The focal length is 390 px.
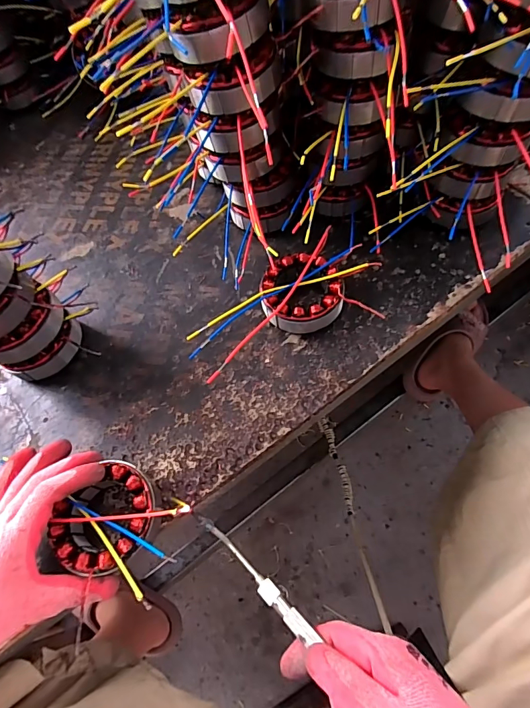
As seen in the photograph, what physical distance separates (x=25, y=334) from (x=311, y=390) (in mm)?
278

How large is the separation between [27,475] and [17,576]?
0.08 meters

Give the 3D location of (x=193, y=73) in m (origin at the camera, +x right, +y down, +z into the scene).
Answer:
(-0.062, -0.241, 0.333)

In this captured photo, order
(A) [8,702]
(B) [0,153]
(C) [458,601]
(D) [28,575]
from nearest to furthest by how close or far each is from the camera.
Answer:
(D) [28,575]
(A) [8,702]
(C) [458,601]
(B) [0,153]

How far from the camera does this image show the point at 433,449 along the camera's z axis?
87.3cm

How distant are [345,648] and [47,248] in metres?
0.54

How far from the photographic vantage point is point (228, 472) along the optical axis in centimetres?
35.8

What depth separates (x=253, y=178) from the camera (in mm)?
421

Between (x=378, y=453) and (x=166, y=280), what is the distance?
2.099 ft

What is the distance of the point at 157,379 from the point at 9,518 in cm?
17.3

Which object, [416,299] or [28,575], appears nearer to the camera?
[28,575]

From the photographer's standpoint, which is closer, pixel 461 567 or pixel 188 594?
pixel 461 567

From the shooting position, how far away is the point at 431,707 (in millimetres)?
217

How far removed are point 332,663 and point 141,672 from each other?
0.909 feet

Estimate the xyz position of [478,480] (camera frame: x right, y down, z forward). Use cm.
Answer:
(29.8, 17.7, 53.9)

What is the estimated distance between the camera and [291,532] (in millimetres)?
829

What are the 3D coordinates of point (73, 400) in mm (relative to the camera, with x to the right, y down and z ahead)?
(-202, 48, 407)

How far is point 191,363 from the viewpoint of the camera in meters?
0.41

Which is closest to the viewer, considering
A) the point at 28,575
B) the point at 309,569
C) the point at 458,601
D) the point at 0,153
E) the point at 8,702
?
the point at 28,575

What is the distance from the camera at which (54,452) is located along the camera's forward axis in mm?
338

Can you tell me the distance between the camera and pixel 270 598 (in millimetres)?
286

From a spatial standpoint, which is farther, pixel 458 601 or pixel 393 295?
pixel 458 601

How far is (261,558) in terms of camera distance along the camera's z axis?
2.639ft
